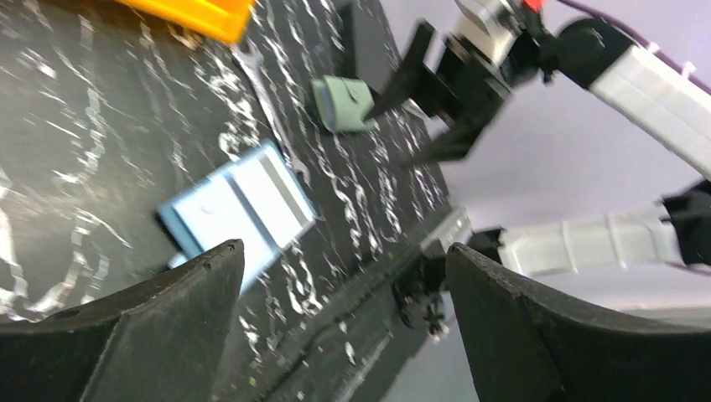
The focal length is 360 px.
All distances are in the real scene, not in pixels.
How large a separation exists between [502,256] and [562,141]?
337 mm

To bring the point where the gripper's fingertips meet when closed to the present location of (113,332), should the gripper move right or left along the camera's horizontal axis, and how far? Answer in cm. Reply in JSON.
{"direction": "left", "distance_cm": 4.2}

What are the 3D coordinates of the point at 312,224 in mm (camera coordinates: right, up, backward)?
(-44, -24, -442)

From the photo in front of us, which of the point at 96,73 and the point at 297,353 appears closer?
the point at 96,73

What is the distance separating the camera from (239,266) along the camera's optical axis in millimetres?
145

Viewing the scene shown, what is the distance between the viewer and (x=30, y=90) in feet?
0.814

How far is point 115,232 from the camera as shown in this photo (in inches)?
10.58

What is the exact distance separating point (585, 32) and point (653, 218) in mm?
230

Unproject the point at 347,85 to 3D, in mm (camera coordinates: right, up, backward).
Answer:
(-2, 170, -520)

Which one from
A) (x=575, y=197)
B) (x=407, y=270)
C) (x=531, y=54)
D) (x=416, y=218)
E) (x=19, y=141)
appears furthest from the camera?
(x=575, y=197)

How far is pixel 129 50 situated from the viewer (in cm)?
31.0

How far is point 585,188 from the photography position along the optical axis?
0.704 metres

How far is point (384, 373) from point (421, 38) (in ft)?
1.355

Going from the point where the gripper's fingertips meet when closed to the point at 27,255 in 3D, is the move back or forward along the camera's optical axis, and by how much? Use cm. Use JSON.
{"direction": "forward", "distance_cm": 7.7}

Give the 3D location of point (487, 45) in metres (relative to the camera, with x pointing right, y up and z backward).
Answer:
(0.129, 0.148, -0.334)

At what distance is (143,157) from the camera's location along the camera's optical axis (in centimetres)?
29.9

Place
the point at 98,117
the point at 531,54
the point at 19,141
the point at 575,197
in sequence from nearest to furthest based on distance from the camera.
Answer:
1. the point at 19,141
2. the point at 98,117
3. the point at 531,54
4. the point at 575,197

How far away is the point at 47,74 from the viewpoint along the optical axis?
0.258 metres

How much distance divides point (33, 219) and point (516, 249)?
0.518 metres

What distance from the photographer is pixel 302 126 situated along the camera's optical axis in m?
0.469

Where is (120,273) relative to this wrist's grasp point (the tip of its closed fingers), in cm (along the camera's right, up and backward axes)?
(-16.6, -3.3, -11.6)

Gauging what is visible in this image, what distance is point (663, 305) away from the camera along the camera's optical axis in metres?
0.684

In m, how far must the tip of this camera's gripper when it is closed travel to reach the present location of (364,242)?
0.370

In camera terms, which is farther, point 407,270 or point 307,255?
point 407,270

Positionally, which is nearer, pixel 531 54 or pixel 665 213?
pixel 531 54

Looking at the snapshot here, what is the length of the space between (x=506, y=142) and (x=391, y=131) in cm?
26.6

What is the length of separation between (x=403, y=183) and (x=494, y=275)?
21.90 inches
